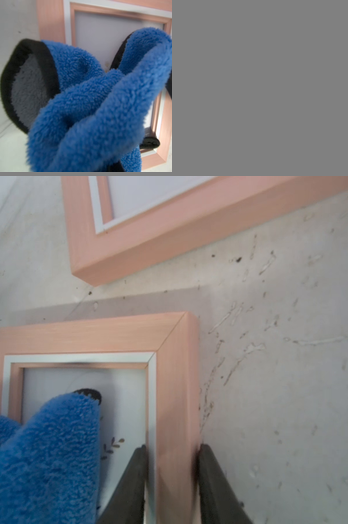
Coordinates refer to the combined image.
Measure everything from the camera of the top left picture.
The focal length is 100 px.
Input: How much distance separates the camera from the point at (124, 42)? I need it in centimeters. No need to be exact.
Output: Depth: 10cm.
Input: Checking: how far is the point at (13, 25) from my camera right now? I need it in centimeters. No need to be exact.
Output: 9cm.
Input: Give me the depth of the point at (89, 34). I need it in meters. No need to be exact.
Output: Maybe 0.09m.
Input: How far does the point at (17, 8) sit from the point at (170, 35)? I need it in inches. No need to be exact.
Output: Approximately 6in.
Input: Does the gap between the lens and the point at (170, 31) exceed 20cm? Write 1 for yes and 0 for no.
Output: 0
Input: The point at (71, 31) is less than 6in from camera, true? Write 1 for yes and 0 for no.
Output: 1
